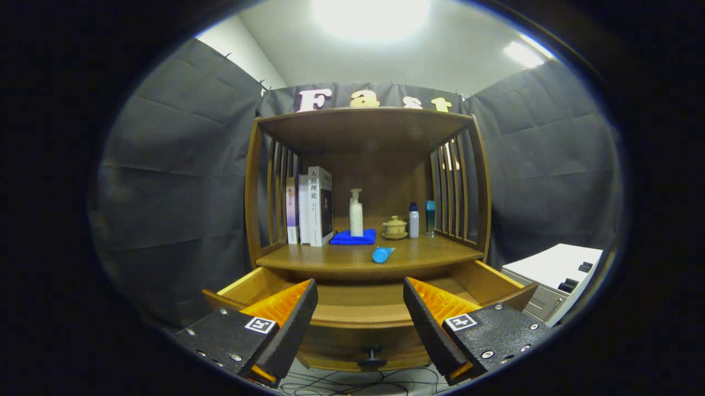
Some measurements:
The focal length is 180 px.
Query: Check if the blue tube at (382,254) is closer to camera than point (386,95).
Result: Yep
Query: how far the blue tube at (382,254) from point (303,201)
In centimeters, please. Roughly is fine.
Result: They're about 30 cm apart.
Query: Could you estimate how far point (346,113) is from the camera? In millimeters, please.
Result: It's 368 mm away.
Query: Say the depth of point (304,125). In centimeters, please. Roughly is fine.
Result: Roughly 41 cm from the viewpoint.
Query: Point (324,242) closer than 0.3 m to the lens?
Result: Nope
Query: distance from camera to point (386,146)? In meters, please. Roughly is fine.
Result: I'd say 0.60 m.
